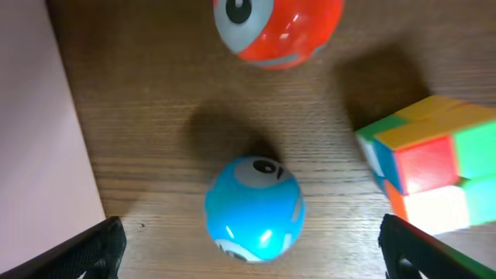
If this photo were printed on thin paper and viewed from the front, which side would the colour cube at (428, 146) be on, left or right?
right

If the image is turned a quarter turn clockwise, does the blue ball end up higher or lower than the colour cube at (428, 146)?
higher

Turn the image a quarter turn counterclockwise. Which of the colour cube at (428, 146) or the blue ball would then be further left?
the colour cube

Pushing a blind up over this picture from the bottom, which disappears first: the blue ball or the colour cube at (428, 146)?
the blue ball

